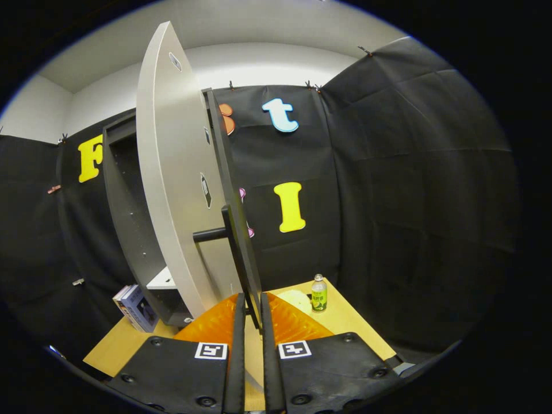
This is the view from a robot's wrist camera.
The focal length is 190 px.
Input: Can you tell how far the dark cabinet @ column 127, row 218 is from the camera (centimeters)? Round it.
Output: Roughly 44 centimeters.
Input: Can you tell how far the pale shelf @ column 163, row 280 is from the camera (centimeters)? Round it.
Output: Roughly 47 centimeters.
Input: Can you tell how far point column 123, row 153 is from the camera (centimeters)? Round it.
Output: Roughly 46 centimeters.
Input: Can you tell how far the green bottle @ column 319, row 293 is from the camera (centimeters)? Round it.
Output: Roughly 59 centimeters.
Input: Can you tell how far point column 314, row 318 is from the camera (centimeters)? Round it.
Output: Roughly 58 centimeters.
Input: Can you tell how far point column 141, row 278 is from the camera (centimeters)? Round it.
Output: Roughly 42 centimeters.
